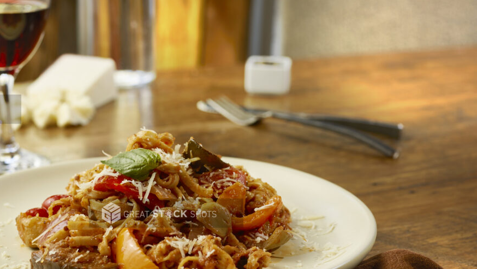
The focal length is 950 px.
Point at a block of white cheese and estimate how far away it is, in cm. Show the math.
Position in the image: (77, 79)
Endpoints: (28, 87), (113, 77)
Span in the image = sqrt((113 - 28)^2 + (87 - 77)^2) = 86 px
Physical span ≈ 8.7 cm
Distance = focal length * physical span / span in the image = 950 * 8.7 / 86 = 96.1 cm
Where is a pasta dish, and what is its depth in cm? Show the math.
Position in the image: (157, 222)
Endpoints: (18, 229), (289, 215)
Span in the image = sqrt((289 - 18)^2 + (229 - 215)^2) = 271 px
Physical span ≈ 15.9 cm
Distance = focal length * physical span / span in the image = 950 * 15.9 / 271 = 55.7 cm
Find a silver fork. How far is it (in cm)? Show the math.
Position in the image: (255, 118)
Endpoints: (206, 101), (398, 151)
Span in the image = sqrt((398 - 206)^2 + (151 - 101)^2) = 198 px
Physical span ≈ 18.8 cm
Distance = focal length * physical span / span in the image = 950 * 18.8 / 198 = 90.2 cm
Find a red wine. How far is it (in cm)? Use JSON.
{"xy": [2, 30], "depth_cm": 71.1}
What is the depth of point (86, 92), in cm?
93.2
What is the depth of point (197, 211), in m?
0.554
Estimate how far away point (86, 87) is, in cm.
93.5
